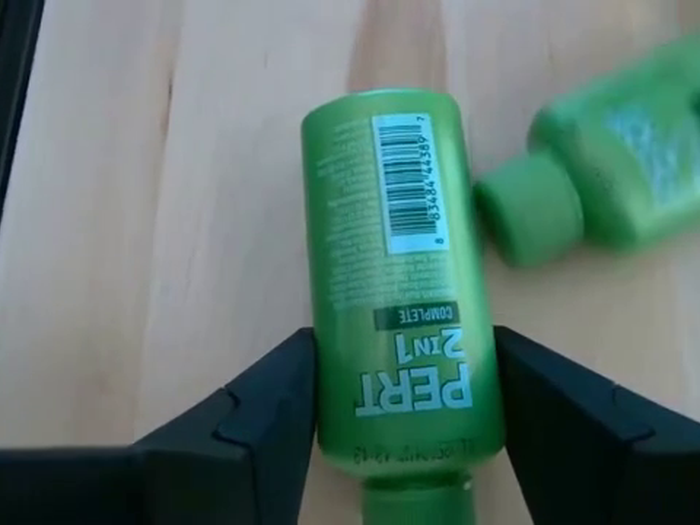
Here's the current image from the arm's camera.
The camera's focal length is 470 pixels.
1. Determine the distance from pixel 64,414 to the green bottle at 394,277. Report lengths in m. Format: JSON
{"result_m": 0.095}
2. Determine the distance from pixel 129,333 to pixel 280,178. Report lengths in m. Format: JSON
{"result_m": 0.056}
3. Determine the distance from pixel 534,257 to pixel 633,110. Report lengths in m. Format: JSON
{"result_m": 0.034}
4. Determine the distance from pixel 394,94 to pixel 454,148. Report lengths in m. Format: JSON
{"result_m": 0.016}
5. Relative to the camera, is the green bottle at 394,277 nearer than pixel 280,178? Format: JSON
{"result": true}
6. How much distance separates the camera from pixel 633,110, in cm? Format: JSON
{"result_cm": 9.0}
